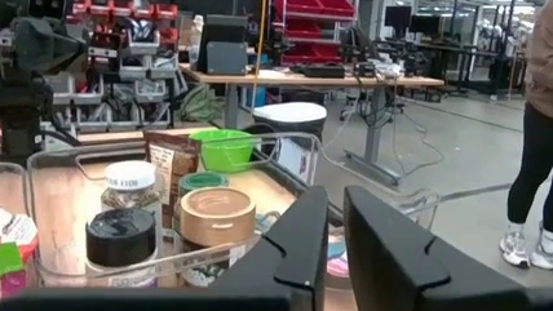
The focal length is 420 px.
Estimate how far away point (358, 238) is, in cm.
8.9
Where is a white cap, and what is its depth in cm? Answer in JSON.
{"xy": [128, 174], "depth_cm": 38.2}
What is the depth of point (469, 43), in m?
5.563
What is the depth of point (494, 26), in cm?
559.1
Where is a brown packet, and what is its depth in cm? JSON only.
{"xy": [171, 151], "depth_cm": 45.0}
